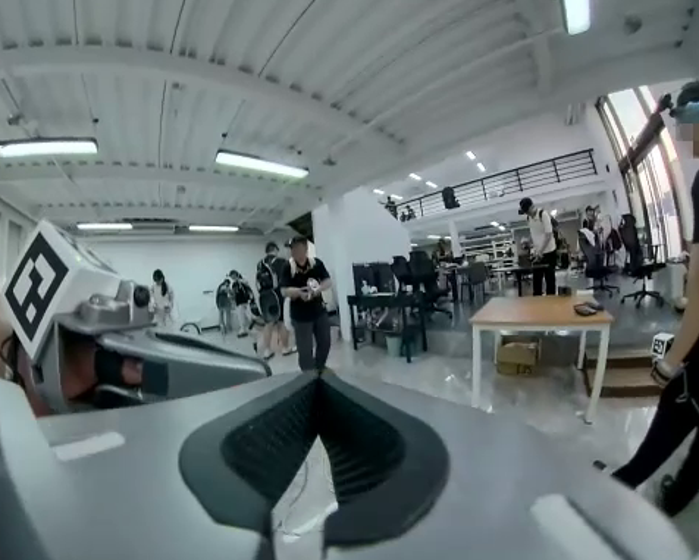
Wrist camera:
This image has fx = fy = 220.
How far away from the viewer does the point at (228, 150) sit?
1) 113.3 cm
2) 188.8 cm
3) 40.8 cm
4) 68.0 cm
2) 188.8 cm
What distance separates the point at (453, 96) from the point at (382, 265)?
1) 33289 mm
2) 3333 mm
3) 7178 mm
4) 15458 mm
2) 3333 mm
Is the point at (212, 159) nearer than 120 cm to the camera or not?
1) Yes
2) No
2) No
